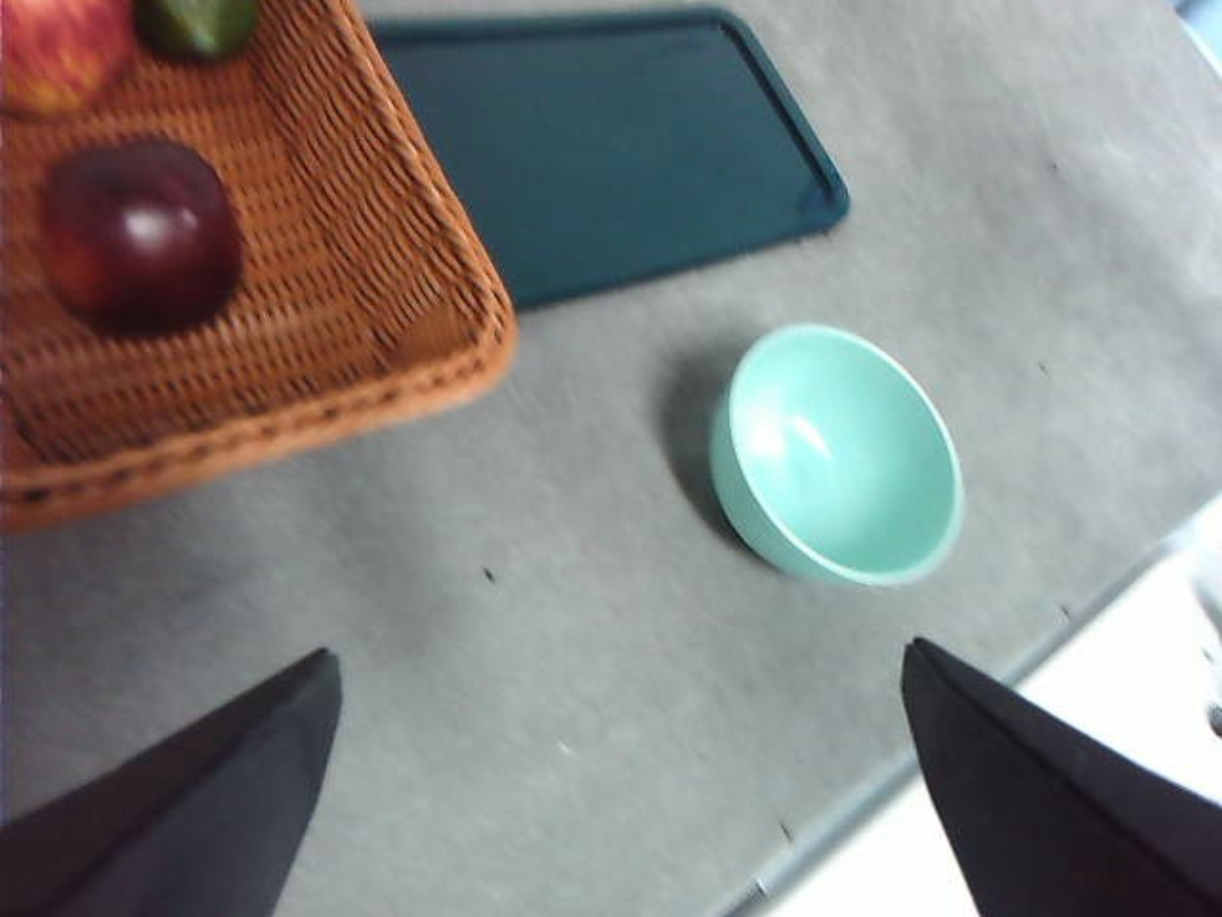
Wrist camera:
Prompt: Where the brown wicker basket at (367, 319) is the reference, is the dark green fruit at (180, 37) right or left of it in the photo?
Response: left

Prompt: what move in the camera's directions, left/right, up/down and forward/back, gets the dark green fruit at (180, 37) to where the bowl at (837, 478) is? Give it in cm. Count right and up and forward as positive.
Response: (27.7, -17.2, 9.7)

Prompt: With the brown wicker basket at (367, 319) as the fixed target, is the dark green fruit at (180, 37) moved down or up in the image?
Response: down

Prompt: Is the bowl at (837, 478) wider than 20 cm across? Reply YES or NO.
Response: NO

